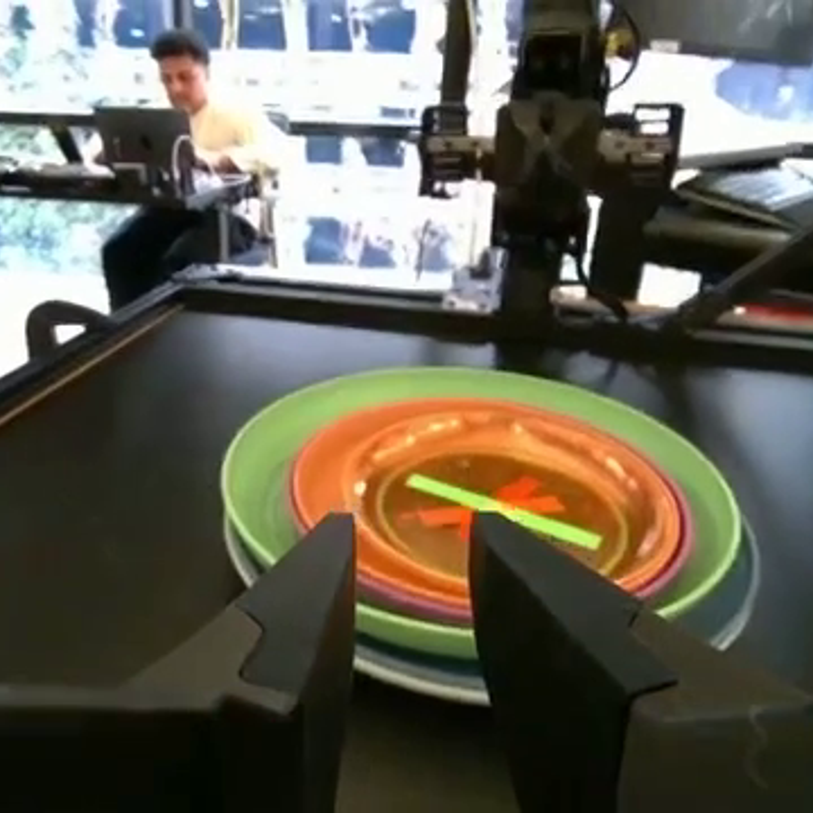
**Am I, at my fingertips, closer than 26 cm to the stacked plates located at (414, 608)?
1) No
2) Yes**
2)

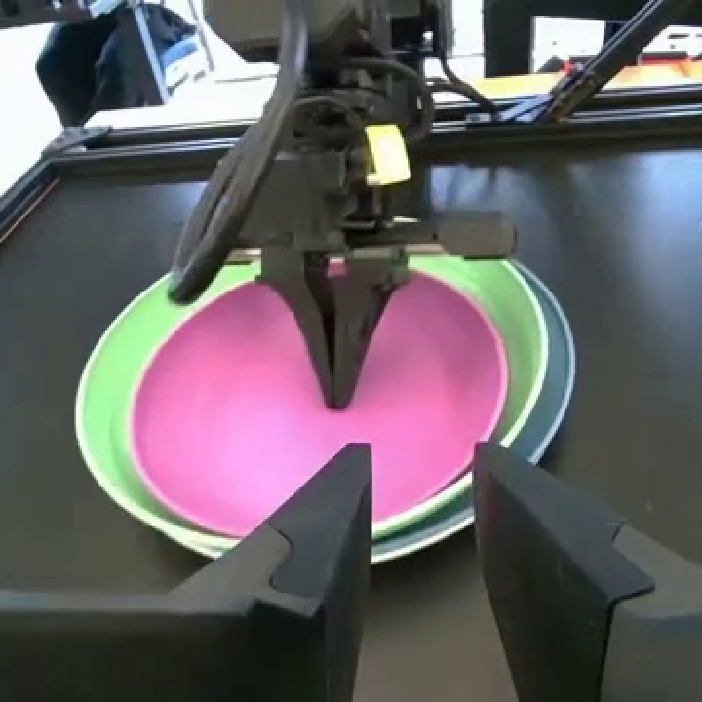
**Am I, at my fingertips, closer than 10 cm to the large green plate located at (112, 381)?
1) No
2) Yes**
1)

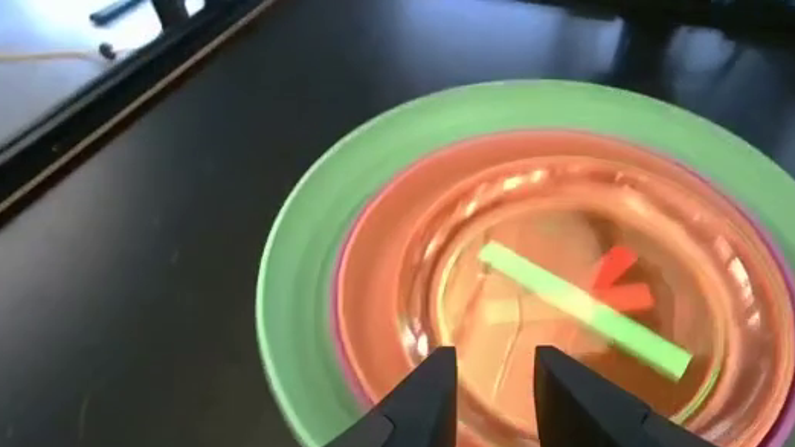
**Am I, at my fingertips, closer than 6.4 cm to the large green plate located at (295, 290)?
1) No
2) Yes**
1)

